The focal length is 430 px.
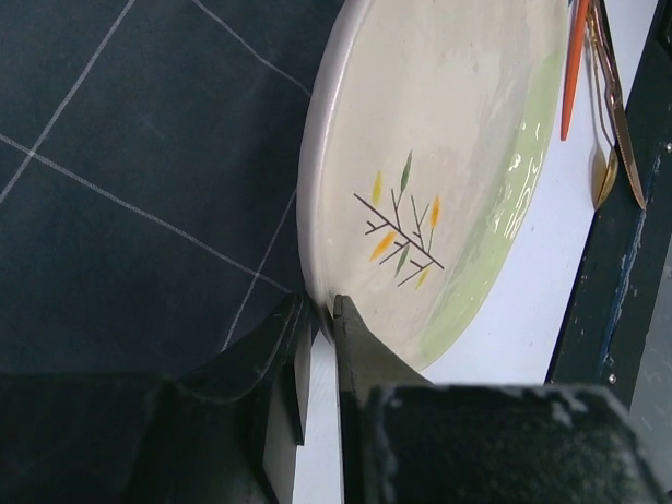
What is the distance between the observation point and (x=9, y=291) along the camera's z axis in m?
0.142

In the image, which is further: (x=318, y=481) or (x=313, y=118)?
(x=318, y=481)

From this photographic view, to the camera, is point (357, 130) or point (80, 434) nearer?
point (80, 434)

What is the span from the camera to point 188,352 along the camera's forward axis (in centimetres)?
17.4

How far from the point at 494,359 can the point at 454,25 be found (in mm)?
213

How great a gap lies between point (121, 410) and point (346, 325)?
7.8 centimetres

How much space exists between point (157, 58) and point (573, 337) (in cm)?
34.4

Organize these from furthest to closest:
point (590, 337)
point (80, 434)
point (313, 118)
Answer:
point (590, 337) > point (313, 118) > point (80, 434)

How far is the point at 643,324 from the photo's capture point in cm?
40.2

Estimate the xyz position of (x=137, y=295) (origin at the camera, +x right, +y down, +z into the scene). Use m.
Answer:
(-0.076, 0.017, 0.163)

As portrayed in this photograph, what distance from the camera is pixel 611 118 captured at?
367 millimetres

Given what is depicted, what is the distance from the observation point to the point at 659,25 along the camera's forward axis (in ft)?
1.369

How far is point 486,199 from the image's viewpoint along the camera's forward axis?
21.7 cm

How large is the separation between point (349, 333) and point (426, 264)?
9.8cm

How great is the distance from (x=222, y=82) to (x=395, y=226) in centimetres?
9.6

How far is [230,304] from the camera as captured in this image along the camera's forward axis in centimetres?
18.4

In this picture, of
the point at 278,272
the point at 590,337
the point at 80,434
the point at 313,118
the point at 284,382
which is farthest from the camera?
the point at 590,337

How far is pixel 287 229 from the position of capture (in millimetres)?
198

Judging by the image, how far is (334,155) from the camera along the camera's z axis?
5.02 inches

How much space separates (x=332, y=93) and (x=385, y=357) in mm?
72

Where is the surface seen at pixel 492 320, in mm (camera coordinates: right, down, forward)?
(104, 46, 285)

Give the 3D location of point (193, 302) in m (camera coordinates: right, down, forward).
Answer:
(-0.058, 0.021, 0.175)
